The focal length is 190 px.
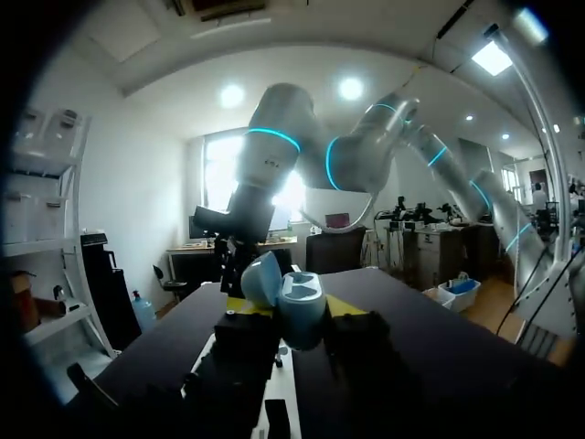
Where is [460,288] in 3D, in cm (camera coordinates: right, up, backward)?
(121.8, -49.8, -103.7)

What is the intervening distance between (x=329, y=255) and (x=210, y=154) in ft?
8.519

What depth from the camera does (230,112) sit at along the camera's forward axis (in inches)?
85.78

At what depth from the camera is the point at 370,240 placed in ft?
8.696

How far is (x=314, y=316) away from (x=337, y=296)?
428 mm

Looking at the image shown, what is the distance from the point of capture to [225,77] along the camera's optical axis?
1473 millimetres

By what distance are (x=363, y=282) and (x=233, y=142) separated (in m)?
2.921

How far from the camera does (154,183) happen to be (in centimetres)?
188.5

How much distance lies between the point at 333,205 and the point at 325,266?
1675 mm

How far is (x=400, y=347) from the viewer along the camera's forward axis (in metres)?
0.227

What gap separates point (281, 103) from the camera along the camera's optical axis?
0.257 meters

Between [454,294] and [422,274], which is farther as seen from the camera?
[422,274]

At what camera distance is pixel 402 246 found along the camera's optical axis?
2.019 metres

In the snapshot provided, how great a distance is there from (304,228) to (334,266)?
1387mm

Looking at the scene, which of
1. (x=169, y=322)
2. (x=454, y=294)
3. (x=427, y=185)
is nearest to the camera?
(x=169, y=322)

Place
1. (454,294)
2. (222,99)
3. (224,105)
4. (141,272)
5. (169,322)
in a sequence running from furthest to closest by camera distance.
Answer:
(224,105) → (222,99) → (141,272) → (454,294) → (169,322)

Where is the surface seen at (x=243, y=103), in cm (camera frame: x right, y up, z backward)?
(-74.1, 153.7, -204.5)

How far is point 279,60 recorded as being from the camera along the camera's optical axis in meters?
1.372

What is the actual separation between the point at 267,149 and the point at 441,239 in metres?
1.664

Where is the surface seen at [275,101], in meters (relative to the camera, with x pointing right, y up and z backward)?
(-0.041, 0.194, -0.259)

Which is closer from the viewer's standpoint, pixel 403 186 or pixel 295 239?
pixel 295 239

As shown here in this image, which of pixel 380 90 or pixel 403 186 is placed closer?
pixel 380 90

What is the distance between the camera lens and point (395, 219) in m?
1.995
